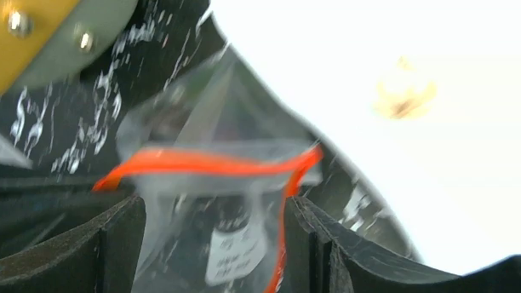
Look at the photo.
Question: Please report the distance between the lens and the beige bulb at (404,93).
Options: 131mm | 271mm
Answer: 271mm

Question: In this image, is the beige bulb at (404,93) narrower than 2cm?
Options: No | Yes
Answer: No

